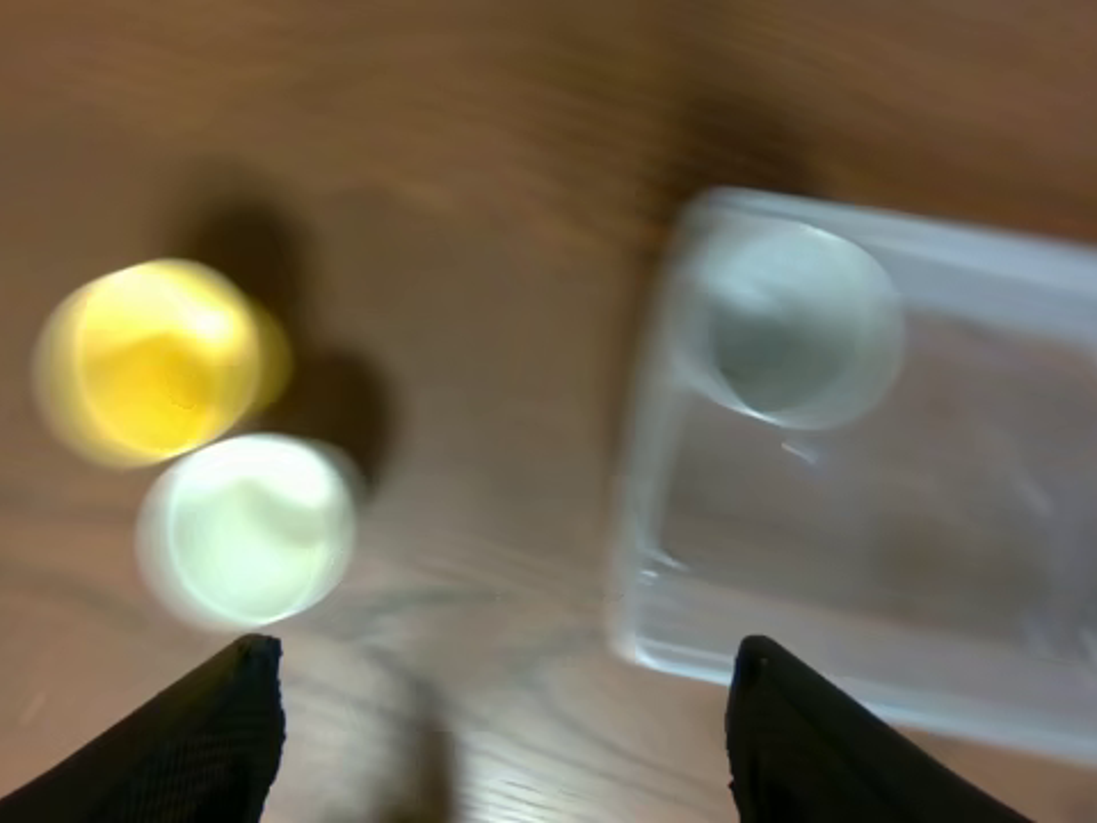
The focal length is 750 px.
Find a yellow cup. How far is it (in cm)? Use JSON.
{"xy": [161, 364], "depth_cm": 33.9}
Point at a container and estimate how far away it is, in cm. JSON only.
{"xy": [938, 517], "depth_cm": 38.0}
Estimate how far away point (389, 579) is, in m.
0.385
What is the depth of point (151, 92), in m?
0.372
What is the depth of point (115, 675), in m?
0.389
